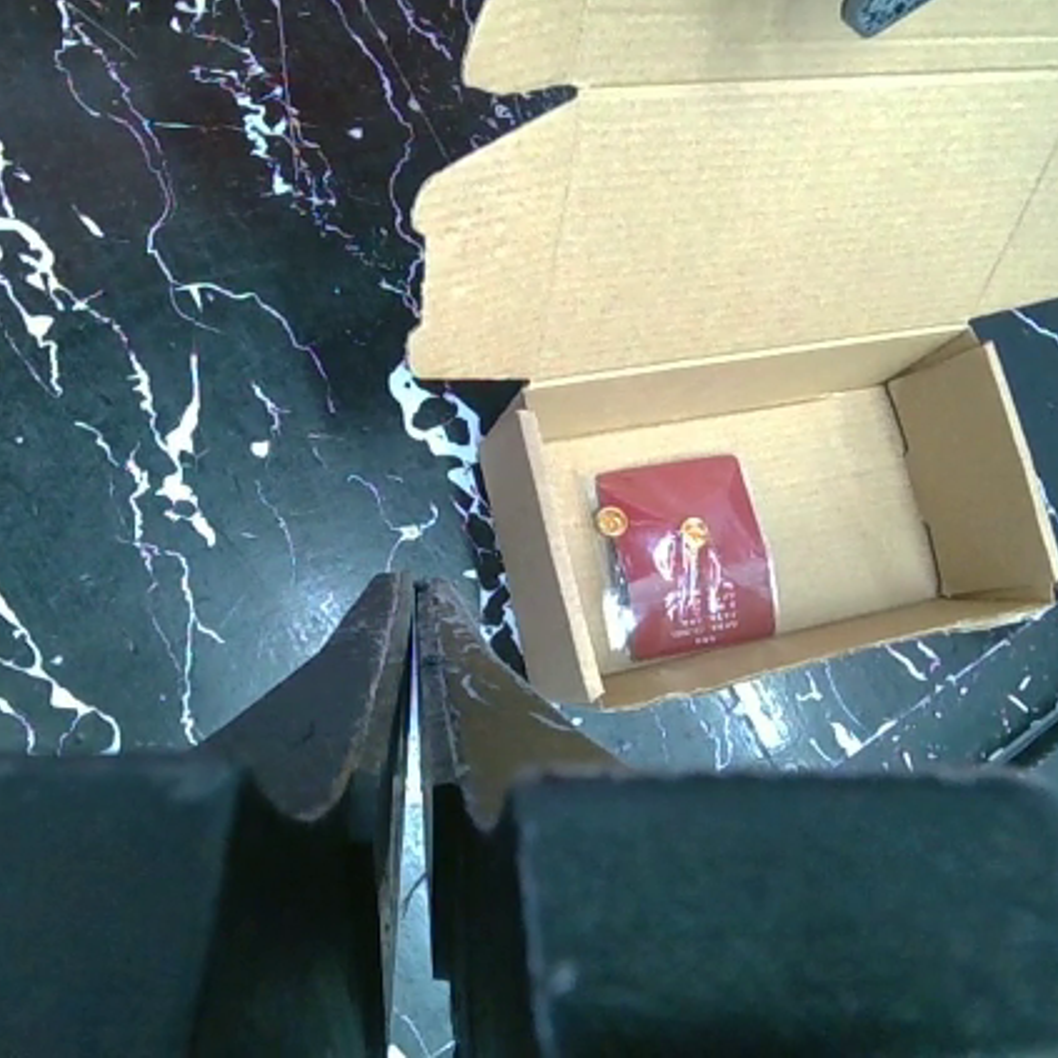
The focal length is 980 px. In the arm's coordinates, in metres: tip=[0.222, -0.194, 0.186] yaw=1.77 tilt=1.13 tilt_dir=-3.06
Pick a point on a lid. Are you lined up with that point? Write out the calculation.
Lid: pixel (761, 176)
Where the gripper would land, going straight down: (281, 656)
Offset right in the image ≈ 0.120 m
Offset up in the image ≈ 0.134 m
Image right, in the arm's axes = (cos(yaw), sin(yaw)) = (cos(1.77), sin(1.77)) = (-0.198, 0.980)
Image up, in the arm's axes = (-sin(yaw), cos(yaw)) = (-0.980, -0.198)
Move = offset right · image right + offset up · image up = 0.120 · (-0.198, 0.980) + 0.134 · (-0.980, -0.198) = (-0.155, 0.091) m
New position = tip + move = (0.222, -0.194) + (-0.155, 0.091) = (0.067, -0.103) m
Distance to move = √((-0.155)² + 0.091²) = 0.180 m
Lined up (within 0.02 m)? 0.180 ≥ 0.02, so no
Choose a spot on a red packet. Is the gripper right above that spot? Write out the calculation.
Red packet: pixel (679, 521)
Where the gripper would land, going straight down: (281, 656)
Offset right in the image ≈ 0.141 m
Offset up in the image ≈ 0.052 m
Image right, in the arm's axes = (cos(yaw), sin(yaw)) = (cos(1.77), sin(1.77)) = (-0.198, 0.980)
Image up, in the arm's axes = (-sin(yaw), cos(yaw)) = (-0.980, -0.198)
Move = offset right · image right + offset up · image up = 0.141 · (-0.198, 0.980) + 0.052 · (-0.980, -0.198) = (-0.079, 0.128) m
New position = tip + move = (0.222, -0.194) + (-0.079, 0.128) = (0.143, -0.066) m
Distance to move = √((-0.079)² + 0.128²) = 0.150 m
Lined up (within 0.02 m)? 0.150 ≥ 0.02, so no
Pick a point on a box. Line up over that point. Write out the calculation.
Box: pixel (739, 251)
Where the gripper would land, going straight down: (281, 656)
Offset right in the image ≈ 0.123 m
Offset up in the image ≈ 0.120 m
Image right, in the arm's axes = (cos(yaw), sin(yaw)) = (cos(1.77), sin(1.77)) = (-0.198, 0.980)
Image up, in the arm's axes = (-sin(yaw), cos(yaw)) = (-0.980, -0.198)
Move = offset right · image right + offset up · image up = 0.123 · (-0.198, 0.980) + 0.120 · (-0.980, -0.198) = (-0.142, 0.097) m
New position = tip + move = (0.222, -0.194) + (-0.142, 0.097) = (0.080, -0.097) m
Distance to move = √((-0.142)² + 0.097²) = 0.172 m
Lined up to begin with (within 0.02 m)? 0.172 ≥ 0.02, so no
